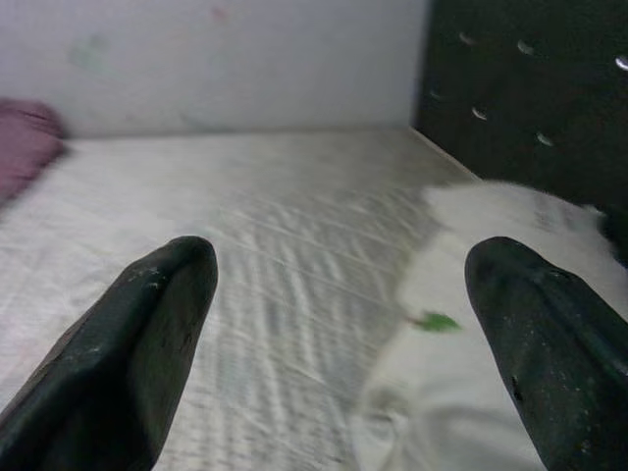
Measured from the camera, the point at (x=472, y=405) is 37.7 cm away.
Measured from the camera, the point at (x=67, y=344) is 6.0 cm away.
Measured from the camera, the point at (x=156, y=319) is 6.8 cm away.
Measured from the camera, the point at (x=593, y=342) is 6.2 cm away.
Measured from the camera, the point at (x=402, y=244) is 81.1 cm away.
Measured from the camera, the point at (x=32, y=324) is 60.5 cm away.
